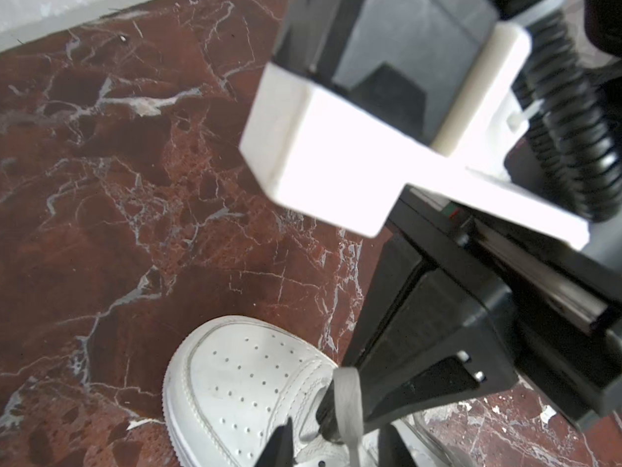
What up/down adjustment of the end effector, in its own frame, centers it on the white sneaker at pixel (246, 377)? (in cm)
down: 5.1 cm
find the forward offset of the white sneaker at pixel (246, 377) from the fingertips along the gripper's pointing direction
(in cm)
7.4 cm
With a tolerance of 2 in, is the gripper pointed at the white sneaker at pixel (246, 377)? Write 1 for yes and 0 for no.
0
